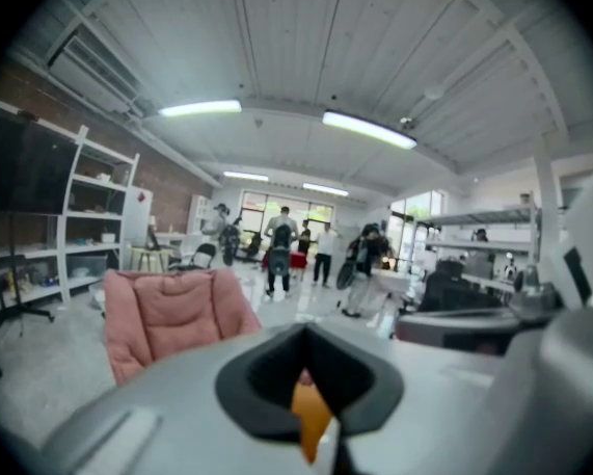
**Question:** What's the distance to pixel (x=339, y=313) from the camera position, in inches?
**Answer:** 90.1 in

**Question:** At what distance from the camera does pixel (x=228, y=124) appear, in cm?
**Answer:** 230.6 cm

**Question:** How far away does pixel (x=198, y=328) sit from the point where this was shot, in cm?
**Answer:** 58.7 cm

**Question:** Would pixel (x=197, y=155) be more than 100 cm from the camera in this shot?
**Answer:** yes

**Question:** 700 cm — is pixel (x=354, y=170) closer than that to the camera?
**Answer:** yes

